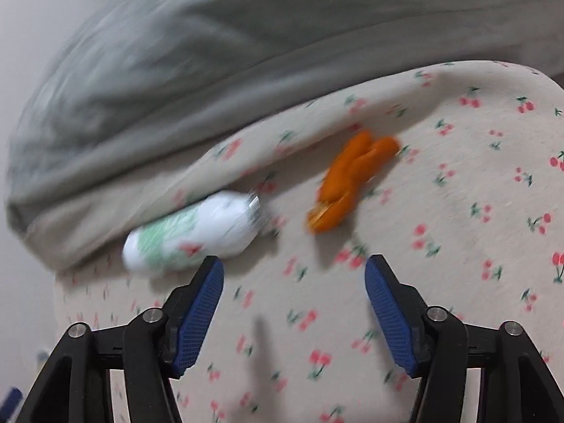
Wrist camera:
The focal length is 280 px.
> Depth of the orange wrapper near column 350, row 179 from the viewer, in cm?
~14.4 cm
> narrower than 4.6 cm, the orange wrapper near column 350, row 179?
yes
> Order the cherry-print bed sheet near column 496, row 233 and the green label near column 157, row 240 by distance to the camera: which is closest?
the cherry-print bed sheet
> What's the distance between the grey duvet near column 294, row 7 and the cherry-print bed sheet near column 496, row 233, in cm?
~16.5 cm
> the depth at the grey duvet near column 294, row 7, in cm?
~13.1 cm
